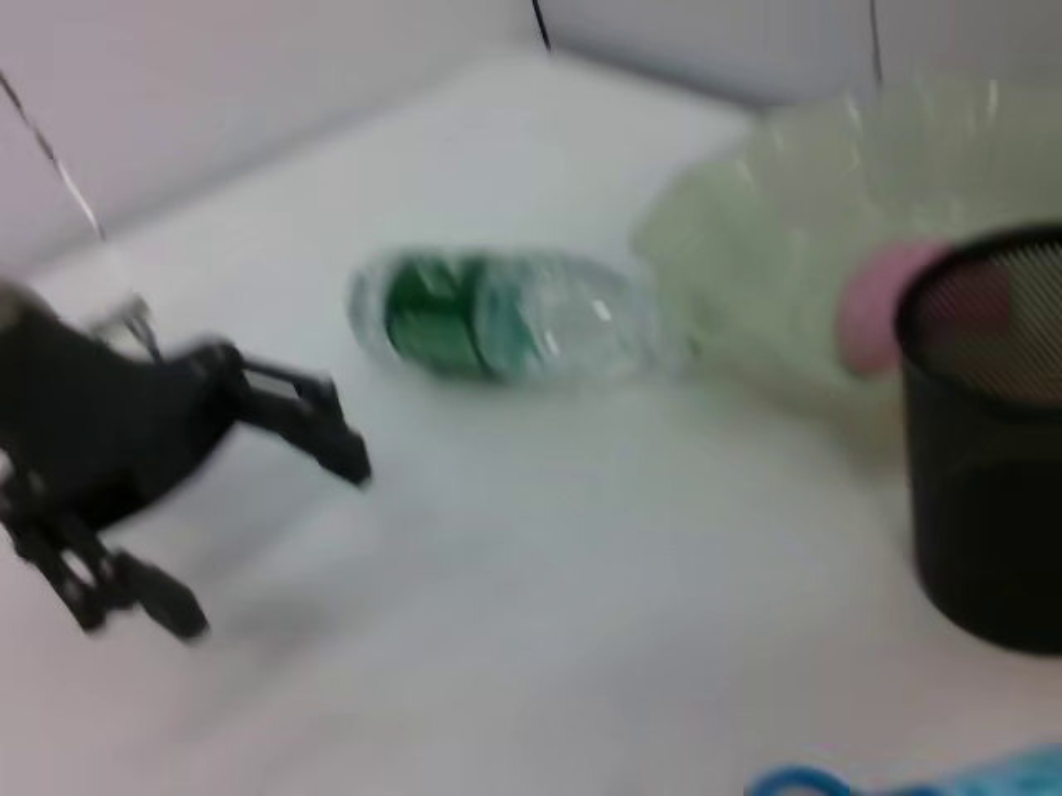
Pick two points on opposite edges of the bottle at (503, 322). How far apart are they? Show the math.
True span: about 5.9 cm
Opposite edges: (503, 380), (505, 254)
Apparent span = sqrt((505 - 503)^2 + (380 - 254)^2) = 126 px
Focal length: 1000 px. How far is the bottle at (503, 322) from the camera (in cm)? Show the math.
Distance from the camera = focal length * true span / apparent span = 1000 * 5.9 / 126 = 46.8 cm
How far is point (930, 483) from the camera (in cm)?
28.8
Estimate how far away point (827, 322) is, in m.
0.452
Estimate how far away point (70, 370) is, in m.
0.334
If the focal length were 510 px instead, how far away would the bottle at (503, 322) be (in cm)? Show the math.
Distance from the camera = focal length * true span / apparent span = 510 * 5.9 / 126 = 23.9 cm
